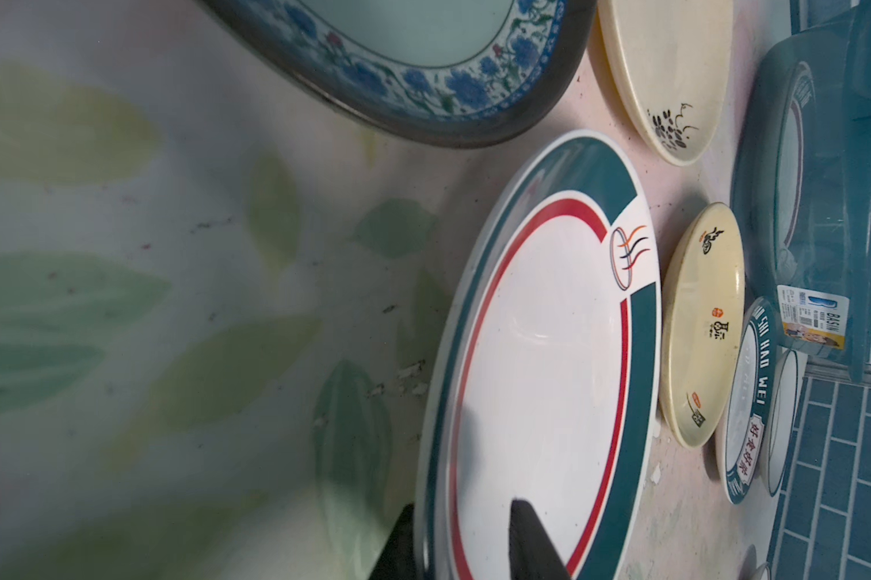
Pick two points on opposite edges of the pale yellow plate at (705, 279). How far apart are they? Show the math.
True size ≈ 15.5 cm
Edge pixels: (698, 447), (706, 207)
Size in the image = sqrt((706 - 698)^2 + (447 - 207)^2) = 240 px
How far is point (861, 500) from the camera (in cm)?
68.6
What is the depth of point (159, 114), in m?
0.07
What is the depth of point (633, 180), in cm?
16.2
